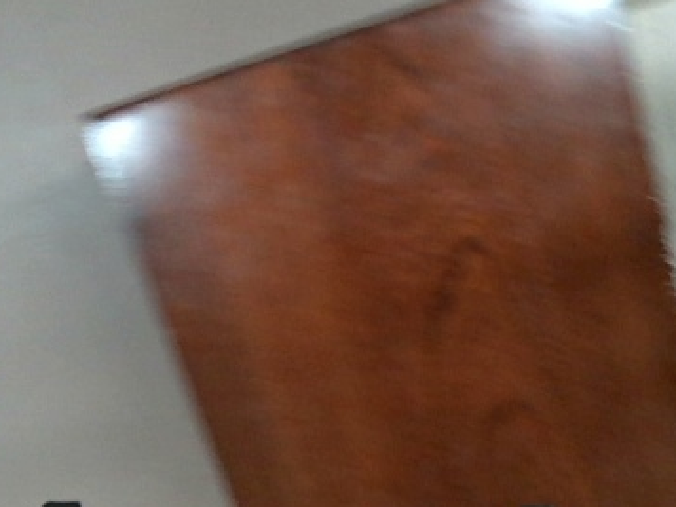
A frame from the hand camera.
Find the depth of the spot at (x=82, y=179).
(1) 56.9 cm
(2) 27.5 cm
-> (1) 56.9 cm
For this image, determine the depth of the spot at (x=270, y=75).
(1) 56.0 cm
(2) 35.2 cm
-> (2) 35.2 cm
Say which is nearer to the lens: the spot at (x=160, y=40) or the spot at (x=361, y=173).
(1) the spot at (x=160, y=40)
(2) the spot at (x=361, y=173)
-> (2) the spot at (x=361, y=173)
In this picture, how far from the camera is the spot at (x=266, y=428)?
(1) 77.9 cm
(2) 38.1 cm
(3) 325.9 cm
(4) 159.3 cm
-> (2) 38.1 cm
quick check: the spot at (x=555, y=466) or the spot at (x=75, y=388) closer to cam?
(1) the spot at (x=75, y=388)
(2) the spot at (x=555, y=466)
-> (2) the spot at (x=555, y=466)
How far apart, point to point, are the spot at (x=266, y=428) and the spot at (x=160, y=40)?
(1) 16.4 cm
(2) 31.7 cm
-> (2) 31.7 cm
